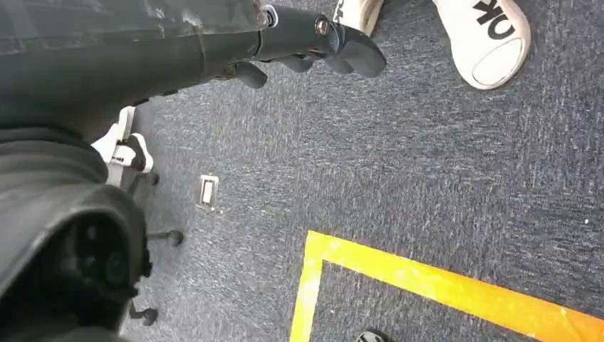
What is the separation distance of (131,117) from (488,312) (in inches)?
63.00

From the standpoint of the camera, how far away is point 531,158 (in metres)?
0.460

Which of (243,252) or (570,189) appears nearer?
(570,189)

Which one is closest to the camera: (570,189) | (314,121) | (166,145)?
(570,189)

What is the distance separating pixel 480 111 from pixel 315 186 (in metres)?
0.372

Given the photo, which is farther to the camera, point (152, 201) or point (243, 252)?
point (152, 201)

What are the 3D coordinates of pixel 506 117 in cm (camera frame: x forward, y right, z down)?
(48.7, 32.1, -8.9)

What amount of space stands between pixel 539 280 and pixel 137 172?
4.465 feet

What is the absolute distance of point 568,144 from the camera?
435 mm

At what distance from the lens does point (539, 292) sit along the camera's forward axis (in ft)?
1.427

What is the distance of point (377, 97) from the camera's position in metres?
0.641

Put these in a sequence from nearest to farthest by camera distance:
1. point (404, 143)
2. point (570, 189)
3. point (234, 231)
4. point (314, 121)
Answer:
point (570, 189) < point (404, 143) < point (314, 121) < point (234, 231)

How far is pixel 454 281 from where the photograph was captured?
507mm

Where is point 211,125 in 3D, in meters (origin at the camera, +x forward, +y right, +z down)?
(1.044, -0.329, -0.162)

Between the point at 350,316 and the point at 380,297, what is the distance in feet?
0.280

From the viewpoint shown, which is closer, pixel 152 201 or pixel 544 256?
pixel 544 256

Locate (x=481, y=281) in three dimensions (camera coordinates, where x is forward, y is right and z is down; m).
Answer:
(0.481, 0.278, 0.173)

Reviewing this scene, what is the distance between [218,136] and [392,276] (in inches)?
27.77

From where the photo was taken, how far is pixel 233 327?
86.7 cm

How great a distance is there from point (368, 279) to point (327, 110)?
0.387 m

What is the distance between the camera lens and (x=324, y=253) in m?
0.686

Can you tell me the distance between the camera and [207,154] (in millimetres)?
1039

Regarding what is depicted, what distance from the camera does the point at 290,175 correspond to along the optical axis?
779 millimetres
